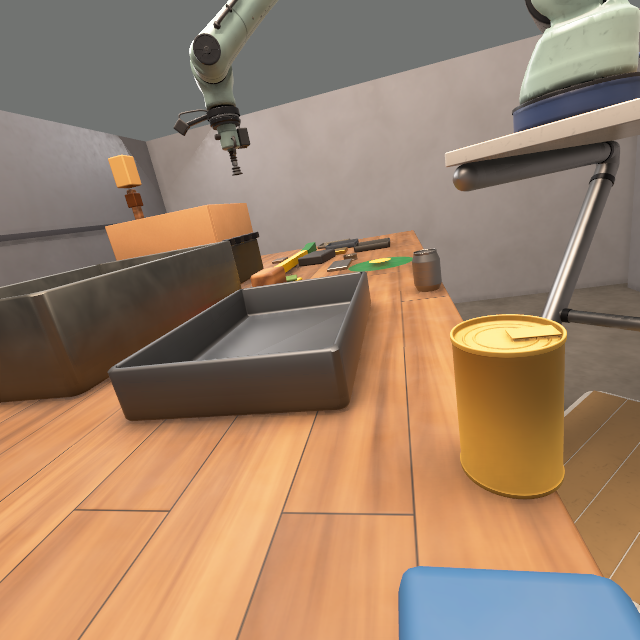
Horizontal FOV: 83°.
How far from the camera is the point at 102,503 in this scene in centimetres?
26.2

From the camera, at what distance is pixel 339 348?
308 mm

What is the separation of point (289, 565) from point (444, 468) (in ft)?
0.365

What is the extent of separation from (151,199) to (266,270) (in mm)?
2601

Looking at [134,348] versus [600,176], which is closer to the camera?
[134,348]

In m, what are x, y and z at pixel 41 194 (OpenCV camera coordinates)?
(-1.579, -0.712, 2.047)

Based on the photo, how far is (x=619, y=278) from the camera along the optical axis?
8.661ft

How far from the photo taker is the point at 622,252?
2.583m

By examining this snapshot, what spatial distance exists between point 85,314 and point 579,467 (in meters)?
1.183

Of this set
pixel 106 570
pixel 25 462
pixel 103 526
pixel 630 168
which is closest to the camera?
pixel 106 570

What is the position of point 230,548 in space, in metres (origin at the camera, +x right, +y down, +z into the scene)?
(-0.051, 0.130, 0.206)

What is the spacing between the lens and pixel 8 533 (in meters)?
0.250

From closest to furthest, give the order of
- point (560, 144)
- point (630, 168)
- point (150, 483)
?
point (150, 483)
point (560, 144)
point (630, 168)

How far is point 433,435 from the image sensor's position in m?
0.267

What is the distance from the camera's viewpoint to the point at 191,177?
3005 mm

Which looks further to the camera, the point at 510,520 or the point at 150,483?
the point at 150,483

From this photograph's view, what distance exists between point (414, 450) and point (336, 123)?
9.401ft

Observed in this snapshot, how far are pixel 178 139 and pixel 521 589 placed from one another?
135.05 inches

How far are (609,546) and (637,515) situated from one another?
0.402ft

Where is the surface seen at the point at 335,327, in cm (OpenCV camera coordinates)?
(2.2, 1.1, 52.1)

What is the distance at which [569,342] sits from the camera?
1934 millimetres

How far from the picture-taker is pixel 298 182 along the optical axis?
2.854 metres

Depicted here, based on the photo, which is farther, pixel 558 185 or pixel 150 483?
pixel 558 185
